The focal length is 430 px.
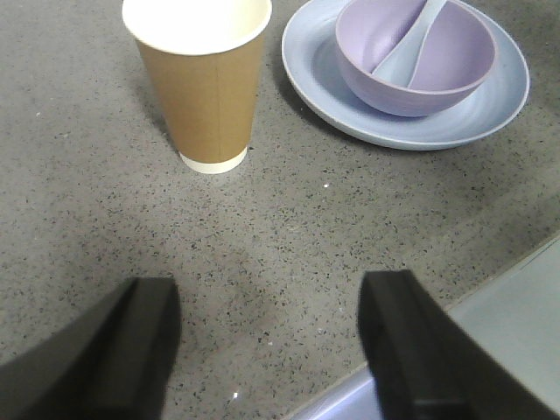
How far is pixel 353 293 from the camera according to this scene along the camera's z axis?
30.1 centimetres

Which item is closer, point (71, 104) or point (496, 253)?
point (496, 253)

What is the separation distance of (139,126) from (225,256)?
15.2 centimetres

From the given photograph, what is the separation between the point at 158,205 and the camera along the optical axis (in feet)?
1.106

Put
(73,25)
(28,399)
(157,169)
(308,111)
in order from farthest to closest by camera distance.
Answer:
(73,25)
(308,111)
(157,169)
(28,399)

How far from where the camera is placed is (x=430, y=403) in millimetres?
67

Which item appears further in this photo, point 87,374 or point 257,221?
point 257,221

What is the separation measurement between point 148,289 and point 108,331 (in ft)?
0.053

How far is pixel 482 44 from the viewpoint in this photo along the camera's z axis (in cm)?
37.0

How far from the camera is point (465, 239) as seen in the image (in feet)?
1.076

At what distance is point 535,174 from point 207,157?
0.895 feet

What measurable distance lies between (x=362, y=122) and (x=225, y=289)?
0.187m

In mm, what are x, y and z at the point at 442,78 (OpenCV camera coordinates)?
(161, -105, 400)

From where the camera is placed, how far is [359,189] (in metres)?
0.349

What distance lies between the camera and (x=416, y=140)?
1.193ft

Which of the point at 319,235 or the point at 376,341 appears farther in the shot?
the point at 319,235

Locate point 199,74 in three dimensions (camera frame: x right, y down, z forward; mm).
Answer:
(-41, -70, 259)

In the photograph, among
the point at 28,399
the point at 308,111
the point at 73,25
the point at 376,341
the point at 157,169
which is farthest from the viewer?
the point at 73,25

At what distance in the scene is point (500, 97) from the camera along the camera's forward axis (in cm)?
39.2

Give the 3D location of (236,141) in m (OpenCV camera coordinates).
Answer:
(-0.024, -0.039, 0.331)

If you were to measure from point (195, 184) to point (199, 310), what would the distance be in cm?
10.5

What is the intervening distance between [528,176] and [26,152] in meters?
0.421

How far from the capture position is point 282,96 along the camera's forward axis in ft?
1.327
